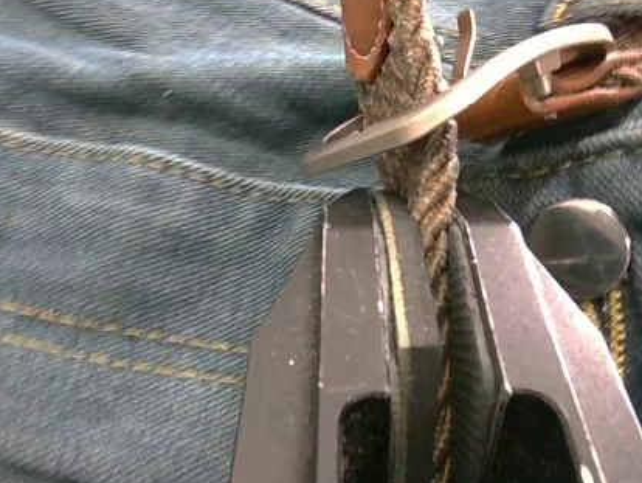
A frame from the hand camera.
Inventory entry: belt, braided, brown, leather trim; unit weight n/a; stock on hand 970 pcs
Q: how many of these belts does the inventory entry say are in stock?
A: The entry lists 970 pcs in stock.
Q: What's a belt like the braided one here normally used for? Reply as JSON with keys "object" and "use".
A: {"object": "braided belt", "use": "worn around the waist to hold up trousers"}
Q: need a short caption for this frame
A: Gripper jaws closing on a brown braided belt over blue denim.
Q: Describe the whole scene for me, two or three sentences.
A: A dark gripper has its jaws around part of a brown braided belt with leather trim and a metal buckle. Behind it is blue denim with yellowish stitching. A round metal button shows on the denim at the right.
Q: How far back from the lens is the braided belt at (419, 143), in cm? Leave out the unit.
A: 7.6
